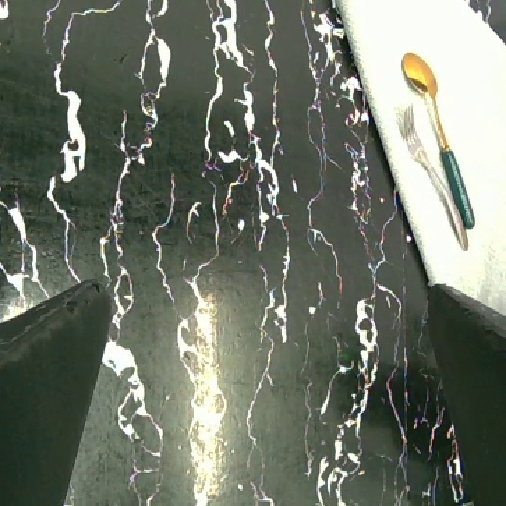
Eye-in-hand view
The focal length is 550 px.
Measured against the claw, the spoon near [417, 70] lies right.
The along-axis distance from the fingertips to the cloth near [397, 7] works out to 16.0 in.
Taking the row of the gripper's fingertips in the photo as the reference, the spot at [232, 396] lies below it.
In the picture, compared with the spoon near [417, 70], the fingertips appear lower.
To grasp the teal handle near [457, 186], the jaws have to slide right.
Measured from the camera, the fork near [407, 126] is 20.0 in away.
